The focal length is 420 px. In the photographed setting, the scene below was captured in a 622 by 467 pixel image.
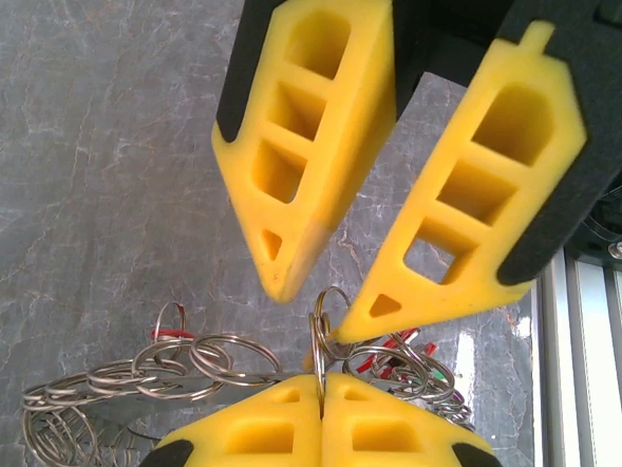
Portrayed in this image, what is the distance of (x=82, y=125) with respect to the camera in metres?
0.343

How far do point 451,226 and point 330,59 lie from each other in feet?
0.132

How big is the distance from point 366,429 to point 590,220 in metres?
0.321

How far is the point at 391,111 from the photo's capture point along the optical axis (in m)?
0.106

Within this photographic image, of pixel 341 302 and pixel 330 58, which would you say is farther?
pixel 341 302

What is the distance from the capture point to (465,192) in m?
0.076

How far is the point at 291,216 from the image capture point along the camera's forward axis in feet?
0.268

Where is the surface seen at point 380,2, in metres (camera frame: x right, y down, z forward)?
(0.011, -0.038, 0.068)

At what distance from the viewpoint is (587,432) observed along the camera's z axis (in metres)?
0.250

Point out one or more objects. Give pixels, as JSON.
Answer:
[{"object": "keyring", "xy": [321, 336]}]

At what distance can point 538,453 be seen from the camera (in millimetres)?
240

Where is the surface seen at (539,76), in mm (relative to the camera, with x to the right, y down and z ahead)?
(34, -23, 61)

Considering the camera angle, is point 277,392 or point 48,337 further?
point 48,337

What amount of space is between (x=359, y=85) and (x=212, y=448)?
0.208 ft

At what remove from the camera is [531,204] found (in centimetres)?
6.5

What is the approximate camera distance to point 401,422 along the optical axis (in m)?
0.070

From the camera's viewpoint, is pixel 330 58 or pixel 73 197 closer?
pixel 330 58

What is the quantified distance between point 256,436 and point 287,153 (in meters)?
0.052
